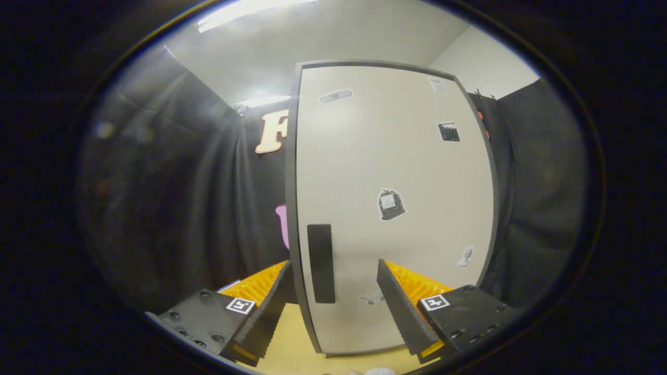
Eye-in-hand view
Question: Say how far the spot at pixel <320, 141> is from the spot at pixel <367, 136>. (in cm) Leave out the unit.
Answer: 6.7

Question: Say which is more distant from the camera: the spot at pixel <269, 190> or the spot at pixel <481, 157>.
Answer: spot at pixel <269, 190>

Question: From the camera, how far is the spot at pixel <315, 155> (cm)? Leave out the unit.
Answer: 22.8

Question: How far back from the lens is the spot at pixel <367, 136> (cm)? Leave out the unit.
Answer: 22.7

